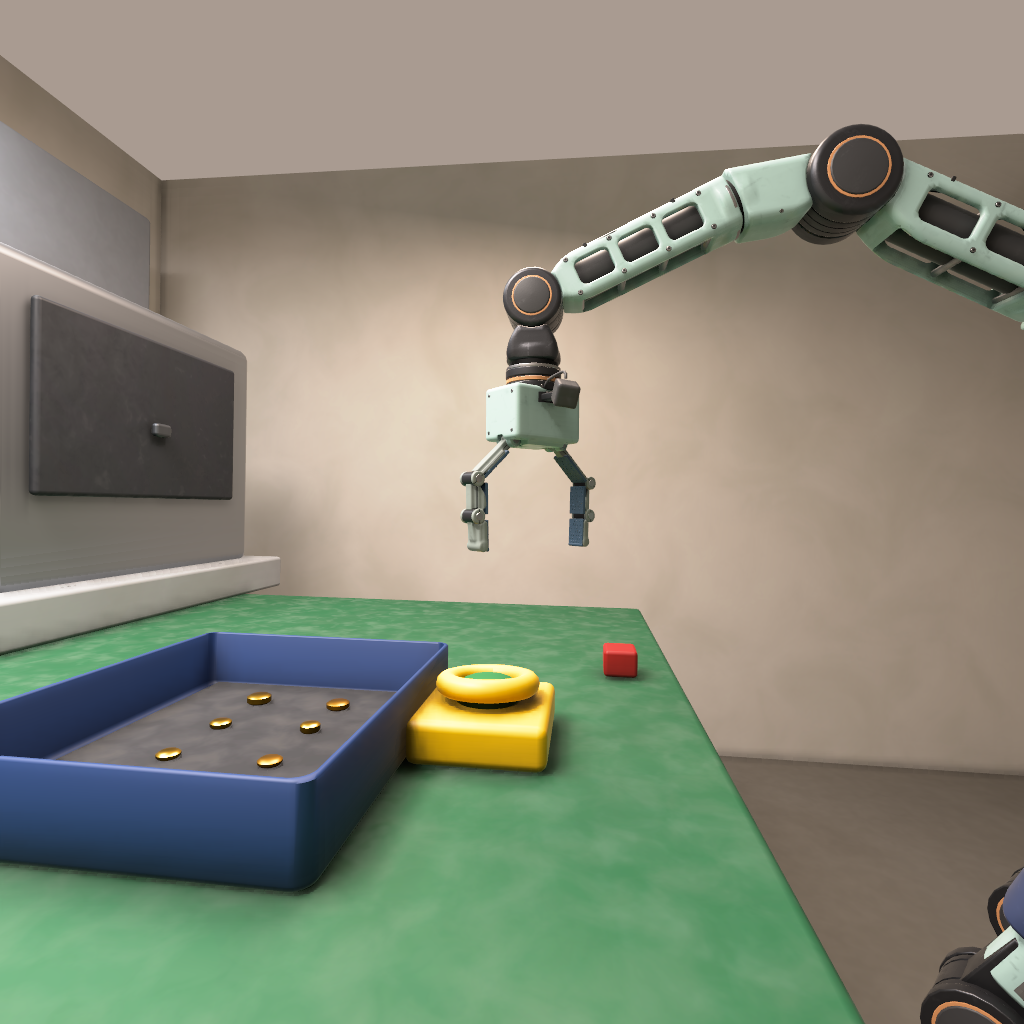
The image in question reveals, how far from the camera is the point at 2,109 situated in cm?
190.5

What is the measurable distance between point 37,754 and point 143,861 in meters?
0.256

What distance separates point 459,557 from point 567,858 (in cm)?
205.5

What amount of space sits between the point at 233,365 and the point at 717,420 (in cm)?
173.8

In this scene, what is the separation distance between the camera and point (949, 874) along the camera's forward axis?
5.231ft

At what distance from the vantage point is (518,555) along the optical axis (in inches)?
95.85

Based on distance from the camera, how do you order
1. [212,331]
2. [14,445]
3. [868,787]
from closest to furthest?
[14,445] < [868,787] < [212,331]

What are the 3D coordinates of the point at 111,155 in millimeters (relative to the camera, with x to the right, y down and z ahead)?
(-1593, -1418, 2342)

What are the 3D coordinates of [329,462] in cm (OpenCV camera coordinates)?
(-78.5, -21.3, 253.1)

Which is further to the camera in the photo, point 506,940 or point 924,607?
point 924,607

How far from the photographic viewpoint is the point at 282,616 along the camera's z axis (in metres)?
1.320

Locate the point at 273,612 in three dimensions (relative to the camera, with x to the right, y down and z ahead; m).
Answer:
(-0.554, 0.233, 1.367)

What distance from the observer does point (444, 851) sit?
0.433m

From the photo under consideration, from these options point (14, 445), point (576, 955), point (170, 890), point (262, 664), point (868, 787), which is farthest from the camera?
point (868, 787)

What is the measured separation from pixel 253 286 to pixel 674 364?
183.4 centimetres

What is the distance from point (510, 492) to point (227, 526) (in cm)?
112.2

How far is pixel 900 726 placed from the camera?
225.9 centimetres

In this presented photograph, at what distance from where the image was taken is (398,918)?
36.2cm

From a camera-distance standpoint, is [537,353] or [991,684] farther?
[991,684]

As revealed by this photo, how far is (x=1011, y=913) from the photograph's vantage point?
570mm

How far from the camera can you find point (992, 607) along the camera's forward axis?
87.31 inches

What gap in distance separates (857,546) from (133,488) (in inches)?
93.81

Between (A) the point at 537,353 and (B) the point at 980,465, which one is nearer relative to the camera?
(A) the point at 537,353
